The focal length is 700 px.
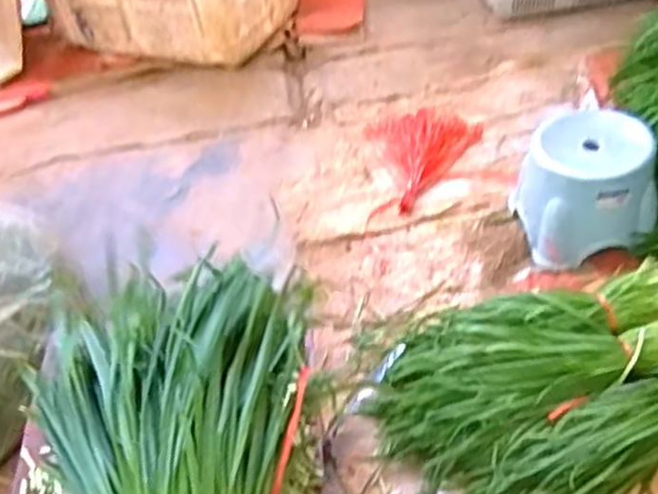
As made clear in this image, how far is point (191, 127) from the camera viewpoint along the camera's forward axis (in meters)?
1.634

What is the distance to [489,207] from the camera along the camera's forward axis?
52.21 inches

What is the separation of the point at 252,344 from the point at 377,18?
57.10 inches

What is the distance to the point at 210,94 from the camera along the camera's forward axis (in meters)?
1.714

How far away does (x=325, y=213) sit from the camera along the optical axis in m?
1.390

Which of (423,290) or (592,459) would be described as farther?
(423,290)

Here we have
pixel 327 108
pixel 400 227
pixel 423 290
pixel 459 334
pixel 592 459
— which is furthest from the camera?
pixel 327 108

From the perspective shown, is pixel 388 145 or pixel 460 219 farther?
pixel 388 145

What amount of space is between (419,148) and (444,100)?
0.597ft

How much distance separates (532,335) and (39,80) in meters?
1.363

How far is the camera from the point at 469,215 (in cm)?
132.3

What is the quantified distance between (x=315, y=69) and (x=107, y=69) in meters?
0.535

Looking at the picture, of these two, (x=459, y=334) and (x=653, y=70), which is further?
(x=653, y=70)

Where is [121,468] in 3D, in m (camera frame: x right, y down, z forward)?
(-0.142, 0.153, 0.474)

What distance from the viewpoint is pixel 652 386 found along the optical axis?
0.945 meters

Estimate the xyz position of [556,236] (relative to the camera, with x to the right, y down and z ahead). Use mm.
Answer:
(387, -16, 1166)

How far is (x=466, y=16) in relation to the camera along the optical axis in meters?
1.819

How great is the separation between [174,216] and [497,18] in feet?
3.167

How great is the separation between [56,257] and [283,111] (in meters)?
0.692

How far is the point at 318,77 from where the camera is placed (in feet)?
5.661

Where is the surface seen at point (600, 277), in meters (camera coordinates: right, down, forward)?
(0.466, 0.053, 1.167)

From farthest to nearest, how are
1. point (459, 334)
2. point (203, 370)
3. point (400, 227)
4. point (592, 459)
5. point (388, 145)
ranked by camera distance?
1. point (388, 145)
2. point (400, 227)
3. point (459, 334)
4. point (592, 459)
5. point (203, 370)

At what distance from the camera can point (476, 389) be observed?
3.200ft
